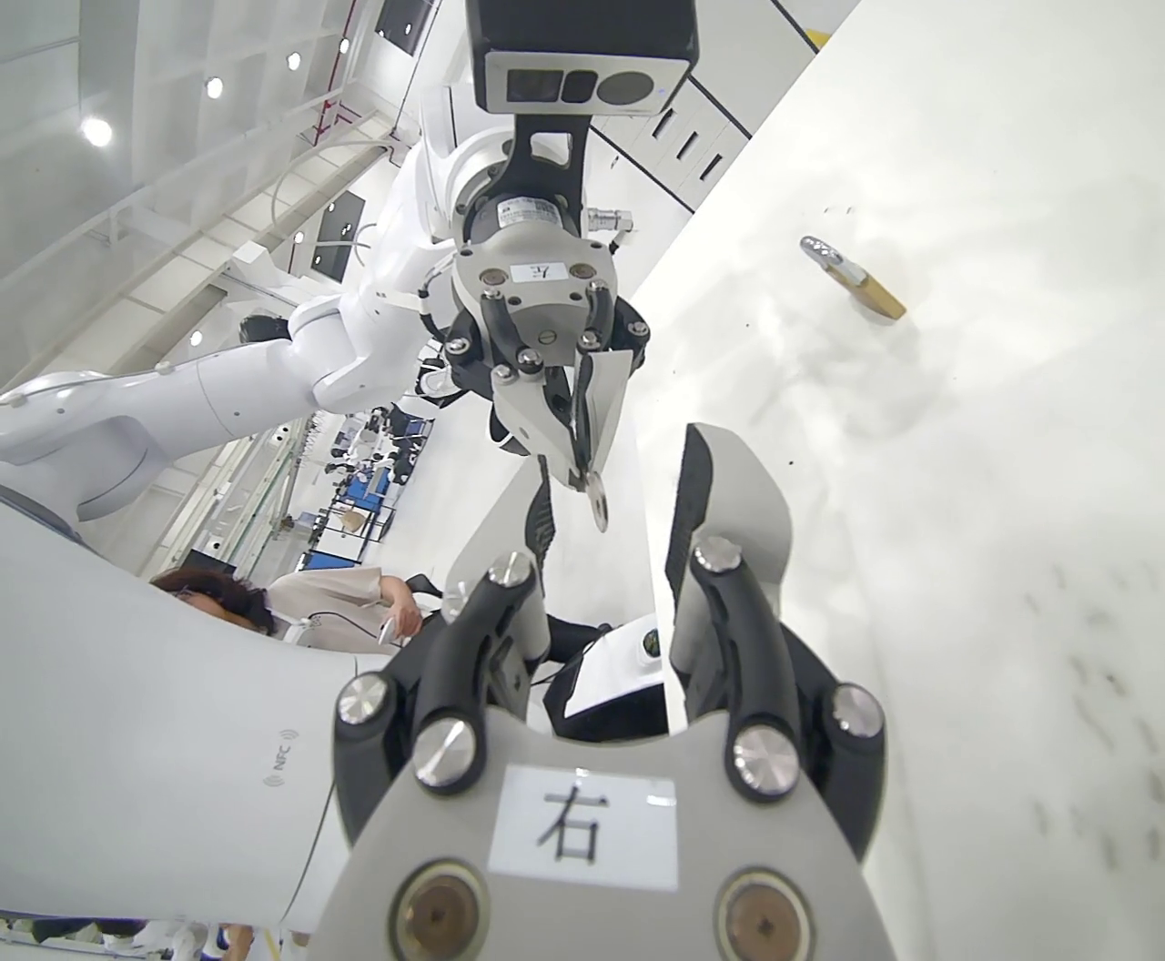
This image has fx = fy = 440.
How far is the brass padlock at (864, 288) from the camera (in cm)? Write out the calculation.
Actual size ~ 6.9 cm
Edge pixels: (806, 236), (898, 319)
Size in pixels = sqrt((898 - 806)**2 + (319 - 236)**2) = 124 px
Depth = focal length * actual size / size in pixels = 440 * 6.9 / 124 = 24.5 cm
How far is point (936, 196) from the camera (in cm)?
23.9
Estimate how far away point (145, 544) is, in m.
4.171
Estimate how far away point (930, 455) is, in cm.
19.7
